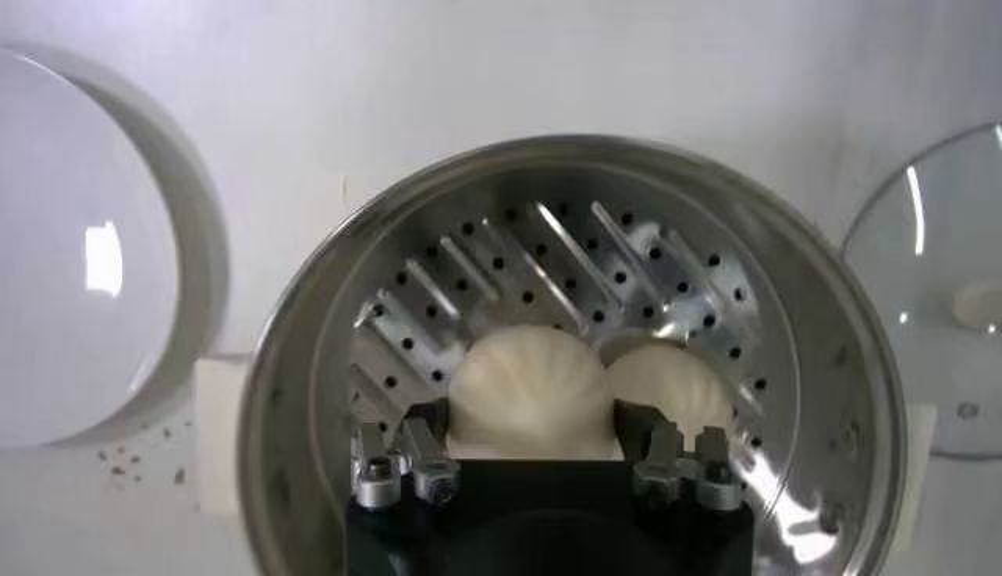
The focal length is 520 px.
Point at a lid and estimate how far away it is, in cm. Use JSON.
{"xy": [924, 244], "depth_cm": 43.1}
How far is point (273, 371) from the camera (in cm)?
22.6
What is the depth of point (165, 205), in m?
0.399
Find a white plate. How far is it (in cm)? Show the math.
Location: (88, 249)
Opposite edges: (89, 99), (89, 426)
Span in pixels = 426 - 99 = 327 px
Real span ≈ 26.5 cm
Distance = focal length × real span / span in pixels = 520 × 26.5 / 327 = 42.1 cm
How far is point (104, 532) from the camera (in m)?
0.474
